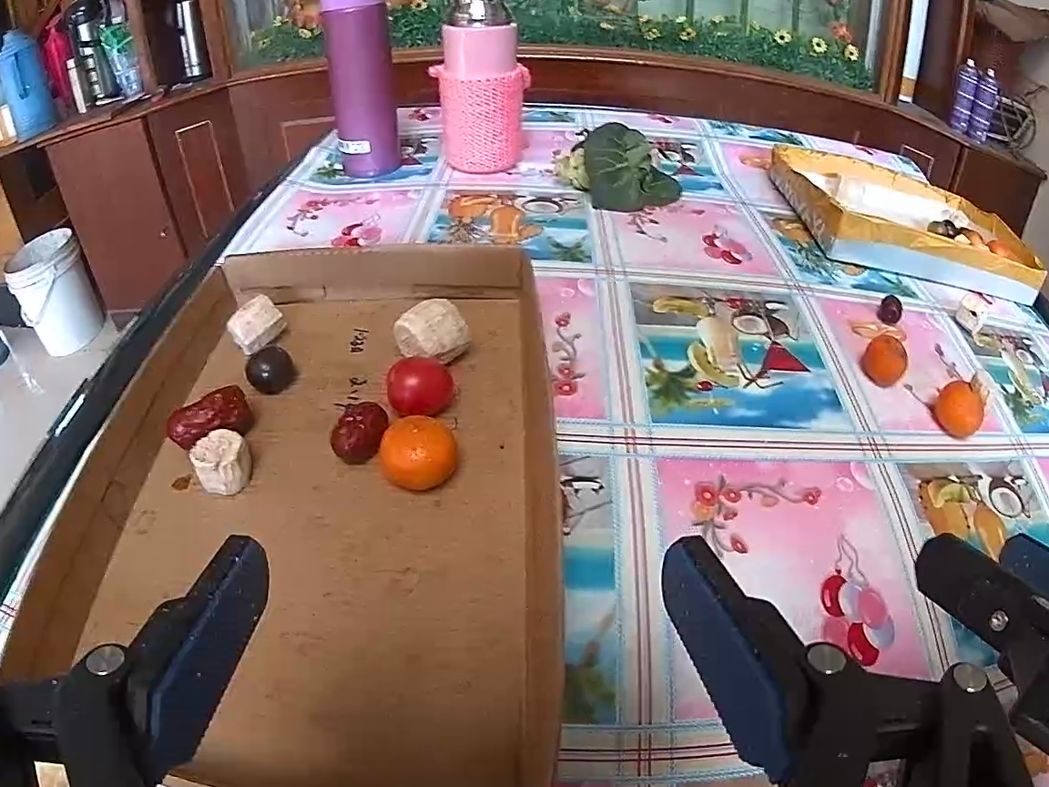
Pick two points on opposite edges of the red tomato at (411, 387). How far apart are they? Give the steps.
Actual size ≈ 3.3 cm
Edges: (386, 388), (454, 386)
Size in the image = √((454 - 386)² + (388 - 386)²) = 68 px
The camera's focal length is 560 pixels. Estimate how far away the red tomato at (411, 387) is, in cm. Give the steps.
Distance = focal length × actual size / size in the image = 560 × 3.3 / 68 = 27.2 cm
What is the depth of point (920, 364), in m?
0.294
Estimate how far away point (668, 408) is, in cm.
28.1
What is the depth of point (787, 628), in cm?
7.5
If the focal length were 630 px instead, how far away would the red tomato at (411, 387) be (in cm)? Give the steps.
Distance = focal length × actual size / size in the image = 630 × 3.3 / 68 = 30.6 cm
